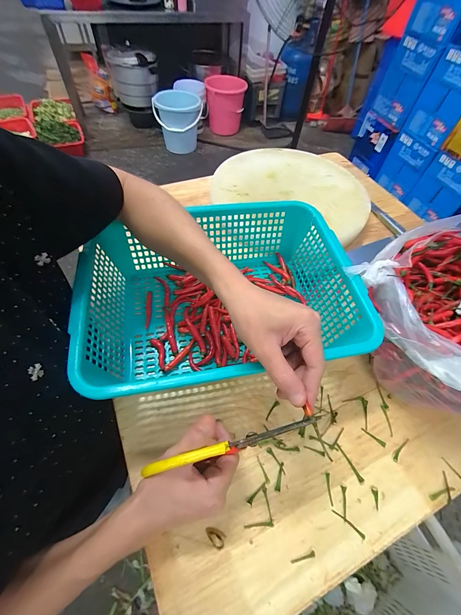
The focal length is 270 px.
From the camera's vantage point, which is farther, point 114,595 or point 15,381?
point 114,595

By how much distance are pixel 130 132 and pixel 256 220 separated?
8.331ft

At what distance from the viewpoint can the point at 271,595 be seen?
0.28m

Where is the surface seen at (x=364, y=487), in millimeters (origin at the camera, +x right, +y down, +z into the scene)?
(174, 233, 343)

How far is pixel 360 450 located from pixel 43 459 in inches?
15.00

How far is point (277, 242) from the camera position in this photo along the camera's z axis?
1.731ft

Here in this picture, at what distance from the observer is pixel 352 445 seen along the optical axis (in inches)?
14.58

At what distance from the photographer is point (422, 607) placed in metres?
0.73

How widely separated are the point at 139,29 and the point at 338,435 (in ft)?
9.14

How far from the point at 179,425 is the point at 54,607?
0.629 ft

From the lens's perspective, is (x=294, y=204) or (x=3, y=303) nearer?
(x=3, y=303)

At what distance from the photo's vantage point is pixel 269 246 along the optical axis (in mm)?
530

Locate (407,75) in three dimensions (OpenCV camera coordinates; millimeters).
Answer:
(794, -1042, 1195)

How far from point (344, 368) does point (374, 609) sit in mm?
924

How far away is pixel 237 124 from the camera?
246.3 centimetres

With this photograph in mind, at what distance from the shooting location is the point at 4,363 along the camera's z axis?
22.2cm

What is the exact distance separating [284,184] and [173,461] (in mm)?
625

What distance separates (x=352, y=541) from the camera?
12.32 inches

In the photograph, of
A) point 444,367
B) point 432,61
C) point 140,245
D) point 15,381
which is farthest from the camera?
point 432,61

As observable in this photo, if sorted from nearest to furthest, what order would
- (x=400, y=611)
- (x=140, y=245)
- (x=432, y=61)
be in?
(x=140, y=245) → (x=400, y=611) → (x=432, y=61)

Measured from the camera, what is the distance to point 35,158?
262 millimetres

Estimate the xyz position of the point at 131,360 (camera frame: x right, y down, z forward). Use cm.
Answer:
(-15.5, 8.4, 41.6)

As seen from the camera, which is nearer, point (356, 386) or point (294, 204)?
point (356, 386)
